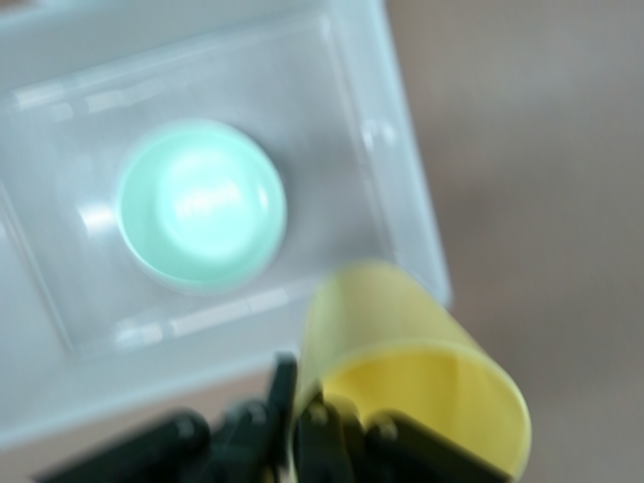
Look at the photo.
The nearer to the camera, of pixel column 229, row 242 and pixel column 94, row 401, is pixel column 94, row 401.
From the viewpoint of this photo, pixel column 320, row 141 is 0.34 m away.
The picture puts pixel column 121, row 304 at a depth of 0.35 m.
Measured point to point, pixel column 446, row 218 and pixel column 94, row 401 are 0.30 m apart.
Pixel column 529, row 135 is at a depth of 0.35 m.
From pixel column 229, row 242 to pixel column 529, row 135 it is 0.27 m.
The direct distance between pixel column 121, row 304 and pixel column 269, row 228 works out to 0.14 m.
